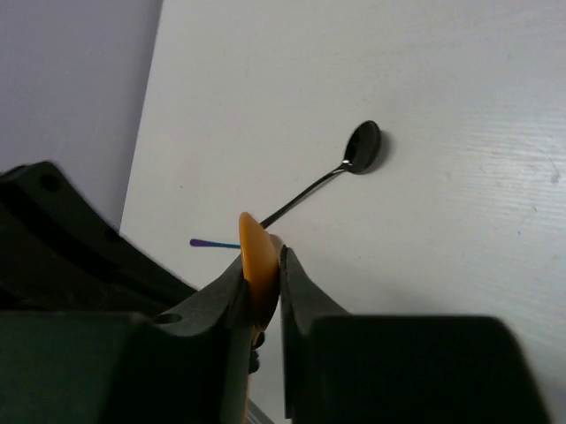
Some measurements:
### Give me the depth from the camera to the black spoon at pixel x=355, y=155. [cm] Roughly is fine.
roughly 31 cm

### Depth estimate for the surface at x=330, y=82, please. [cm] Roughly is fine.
roughly 36 cm

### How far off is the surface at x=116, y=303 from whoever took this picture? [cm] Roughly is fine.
roughly 13 cm

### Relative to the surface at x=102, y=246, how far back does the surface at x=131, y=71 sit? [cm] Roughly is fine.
roughly 61 cm

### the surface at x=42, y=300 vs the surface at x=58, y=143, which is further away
the surface at x=58, y=143

